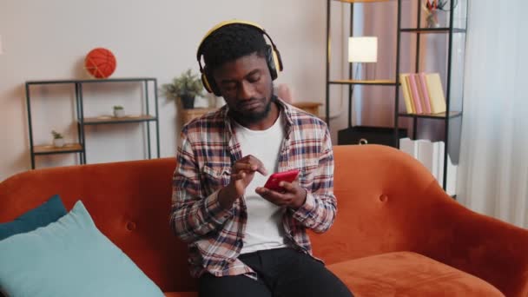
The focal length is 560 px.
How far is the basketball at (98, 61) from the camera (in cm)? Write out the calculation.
Edges: (84, 63), (116, 63)
Physical size ≈ 22.0 cm
Size in pixels = 116 - 84 = 32 px
Depth = focal length · physical size / size in pixels = 560 · 22.0 / 32 = 385.0 cm
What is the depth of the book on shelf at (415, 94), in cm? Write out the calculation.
Edges: (410, 74), (418, 113)
Physical size ≈ 24.7 cm
Size in pixels = √((418 - 410)² + (113 - 74)²) = 40 px
Depth = focal length · physical size / size in pixels = 560 · 24.7 / 40 = 345.8 cm
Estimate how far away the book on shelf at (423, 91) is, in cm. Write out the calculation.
Edges: (419, 73), (429, 114)
Physical size ≈ 25.5 cm
Size in pixels = √((429 - 419)² + (114 - 73)²) = 42 px
Depth = focal length · physical size / size in pixels = 560 · 25.5 / 42 = 340.0 cm
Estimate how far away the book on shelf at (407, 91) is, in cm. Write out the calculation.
Edges: (404, 73), (410, 113)
Physical size ≈ 24.8 cm
Size in pixels = √((410 - 404)² + (113 - 73)²) = 40 px
Depth = focal length · physical size / size in pixels = 560 · 24.8 / 40 = 347.2 cm
